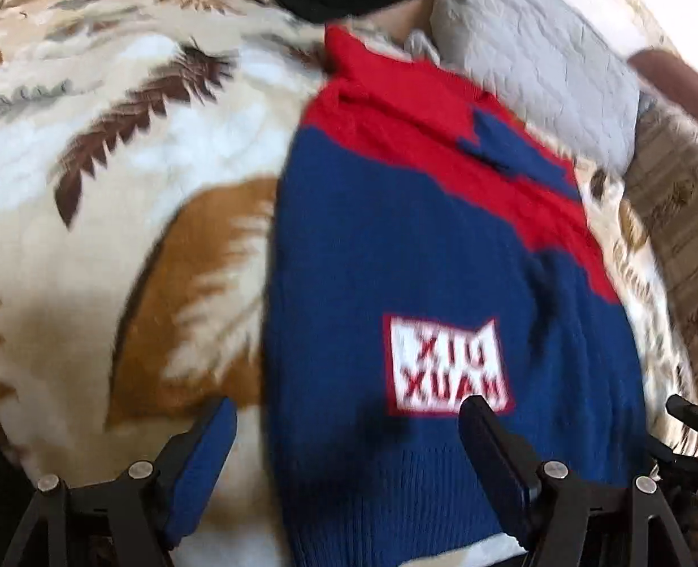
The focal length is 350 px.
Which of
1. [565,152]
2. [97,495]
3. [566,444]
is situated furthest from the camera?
[565,152]

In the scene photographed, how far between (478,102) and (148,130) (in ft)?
1.30

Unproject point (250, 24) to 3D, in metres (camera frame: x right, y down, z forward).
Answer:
(-0.096, -0.261, 0.264)

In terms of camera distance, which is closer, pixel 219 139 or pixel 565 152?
pixel 219 139

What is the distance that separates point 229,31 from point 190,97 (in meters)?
0.14

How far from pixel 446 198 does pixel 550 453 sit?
6.02 inches

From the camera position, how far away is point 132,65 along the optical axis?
0.15m

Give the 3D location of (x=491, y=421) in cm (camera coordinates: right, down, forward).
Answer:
(4.1, 3.9, 8.8)

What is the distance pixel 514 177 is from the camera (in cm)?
28.1

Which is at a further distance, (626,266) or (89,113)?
(626,266)

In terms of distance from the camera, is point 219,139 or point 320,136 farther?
point 320,136

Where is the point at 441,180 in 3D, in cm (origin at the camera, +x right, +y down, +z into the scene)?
(6.0, -6.7, 21.4)

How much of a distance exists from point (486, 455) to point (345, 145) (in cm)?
16.5

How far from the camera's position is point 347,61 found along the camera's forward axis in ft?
0.80

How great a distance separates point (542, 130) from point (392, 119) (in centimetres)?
38.9

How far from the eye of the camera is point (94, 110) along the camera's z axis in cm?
11.5

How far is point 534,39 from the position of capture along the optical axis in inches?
16.20

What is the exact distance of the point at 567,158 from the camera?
45.0 centimetres

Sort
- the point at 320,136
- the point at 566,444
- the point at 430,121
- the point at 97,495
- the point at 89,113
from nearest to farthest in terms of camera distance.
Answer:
the point at 97,495
the point at 89,113
the point at 566,444
the point at 320,136
the point at 430,121

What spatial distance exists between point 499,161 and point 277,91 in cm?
19.7

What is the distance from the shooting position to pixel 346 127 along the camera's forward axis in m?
0.20

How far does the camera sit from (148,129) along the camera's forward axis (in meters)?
0.12

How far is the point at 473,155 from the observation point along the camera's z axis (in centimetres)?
26.5
